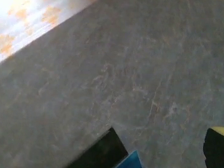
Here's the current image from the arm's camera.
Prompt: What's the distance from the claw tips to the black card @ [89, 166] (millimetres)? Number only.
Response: 184

